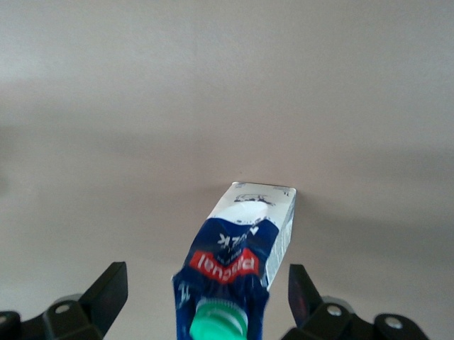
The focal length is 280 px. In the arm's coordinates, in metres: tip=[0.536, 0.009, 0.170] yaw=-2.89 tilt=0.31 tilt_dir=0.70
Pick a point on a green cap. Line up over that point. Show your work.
Green cap: pixel (220, 320)
Going straight down, the gripper lands at: (227, 241)
Offset right in the picture ≈ 0.012 m, after correcting for the viewing angle (in raw pixels, the point is left of the landing spot)
Offset up in the picture ≈ -0.013 m
Picture right, in the arm's axes = (cos(yaw), sin(yaw)) = (cos(-2.89), sin(-2.89)) = (-0.969, -0.249)
Picture up, in the arm's axes = (-sin(yaw), cos(yaw)) = (0.249, -0.969)
Move = offset right × picture right + offset up × picture up = 0.012 × (-0.969, -0.249) + (-0.013) × (0.249, -0.969) = (-0.015, 0.010) m
Target = tip + move = (0.536, 0.009) + (-0.015, 0.010) = (0.521, 0.019) m
Distance to move = √((-0.015)² + 0.010²) = 0.018 m
Lined up already (within 0.02 m)? 0.018 < 0.02, so yes
